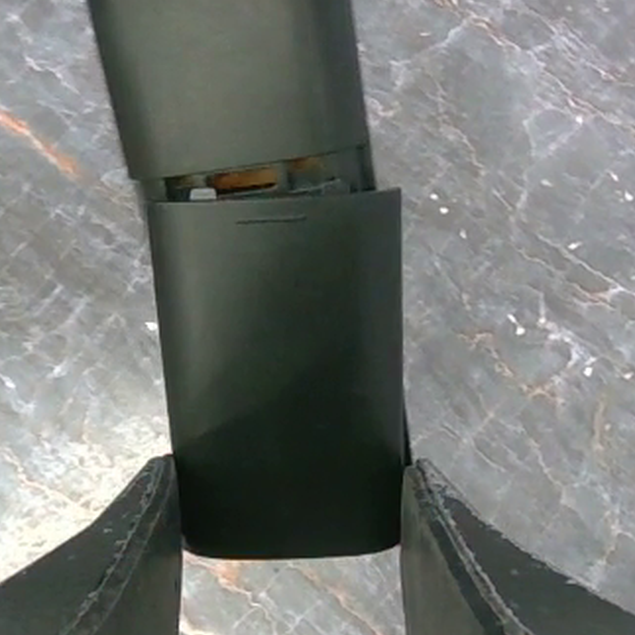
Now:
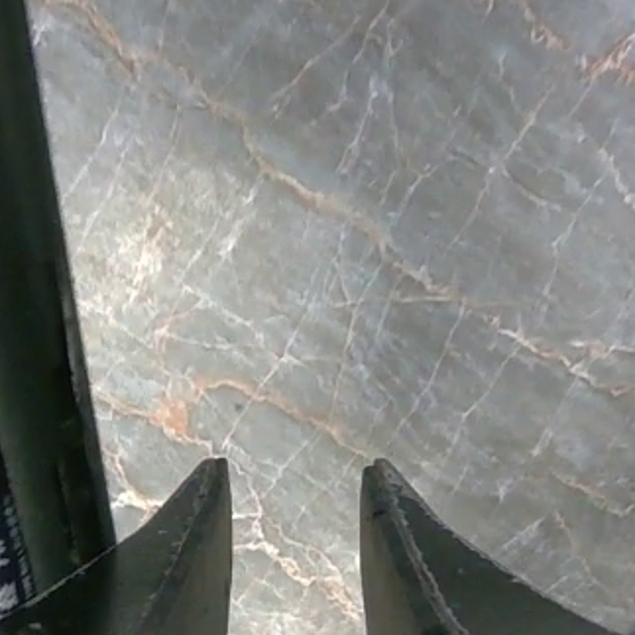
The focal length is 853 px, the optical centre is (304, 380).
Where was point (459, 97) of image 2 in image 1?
[448, 394]
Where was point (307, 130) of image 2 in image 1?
hidden
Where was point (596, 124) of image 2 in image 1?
[529, 424]
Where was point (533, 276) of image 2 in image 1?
[484, 510]
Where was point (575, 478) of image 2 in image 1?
out of view
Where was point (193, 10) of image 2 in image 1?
hidden
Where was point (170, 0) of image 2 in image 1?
hidden
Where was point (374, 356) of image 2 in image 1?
hidden
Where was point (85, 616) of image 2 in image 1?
on the gripper
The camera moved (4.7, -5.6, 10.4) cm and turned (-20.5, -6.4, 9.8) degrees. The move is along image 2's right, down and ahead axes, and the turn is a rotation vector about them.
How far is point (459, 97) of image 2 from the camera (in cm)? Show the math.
Match in image 1: (448, 394)
Lens distortion: small
Without the rotation = (448, 394) rotated by (20.5, 6.4, -9.8) degrees = (535, 37)
Parallax in x = 535 - 459 = 76 px
Pixels from centre = 535 - 304 = 231 px
Depth = (focal length × move right - pixels from centre × move ahead) / parallax = (853 × 4.7 - 231 × 10.4) / 76 = (4009.1 - 2402.4) / 76 = 1606.7 / 76 = 21.1 cm
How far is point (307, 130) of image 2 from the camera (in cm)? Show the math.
Match in image 1: hidden, so can't triangulate
Depth ≈ 21.7 cm
